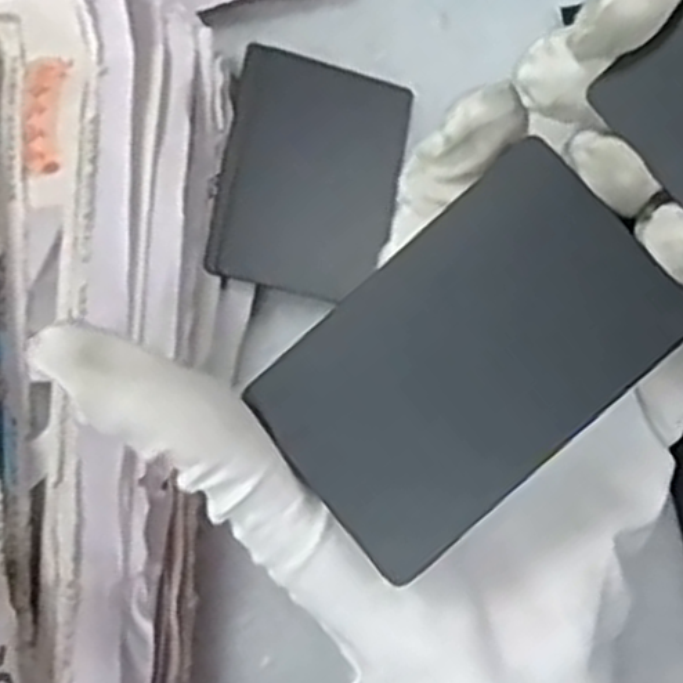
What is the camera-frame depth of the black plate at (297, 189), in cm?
37.2
